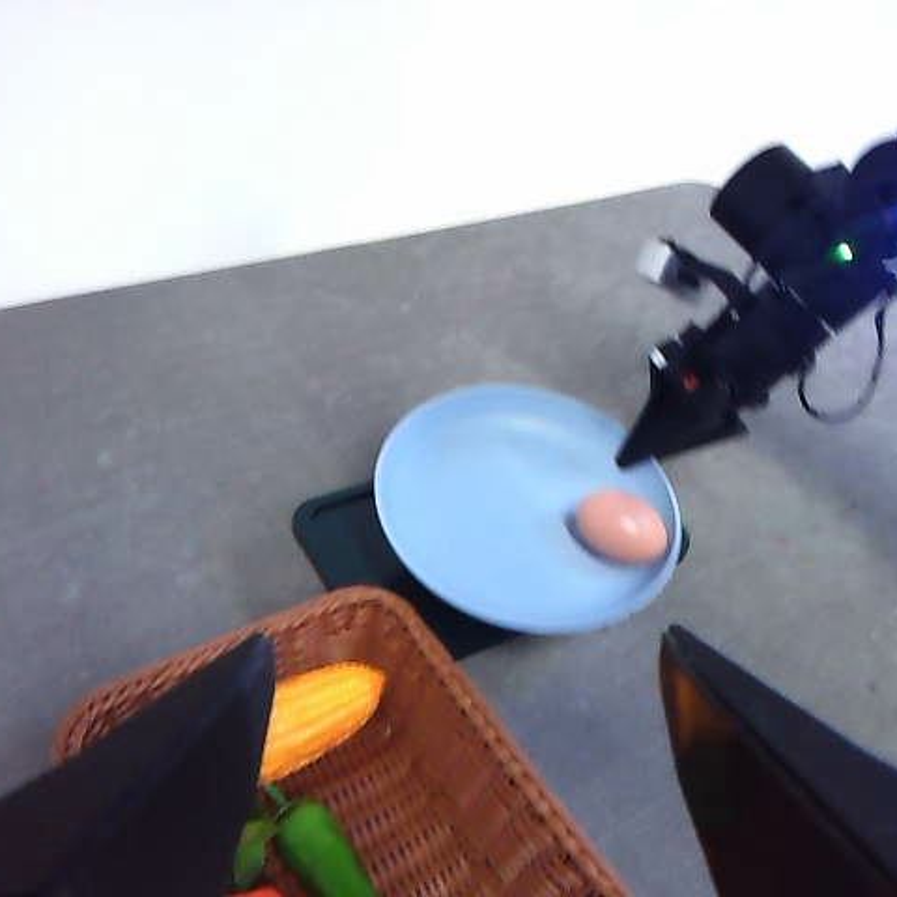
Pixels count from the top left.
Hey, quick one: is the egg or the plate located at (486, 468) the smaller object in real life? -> The egg
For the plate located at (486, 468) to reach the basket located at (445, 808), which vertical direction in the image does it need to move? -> Down
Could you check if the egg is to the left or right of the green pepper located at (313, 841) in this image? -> Right
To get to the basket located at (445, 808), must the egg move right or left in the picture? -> Left
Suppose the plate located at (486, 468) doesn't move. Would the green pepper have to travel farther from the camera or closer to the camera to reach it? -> Farther
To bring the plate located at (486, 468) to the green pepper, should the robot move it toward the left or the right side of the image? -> Left
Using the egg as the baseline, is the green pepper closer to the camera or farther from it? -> Closer
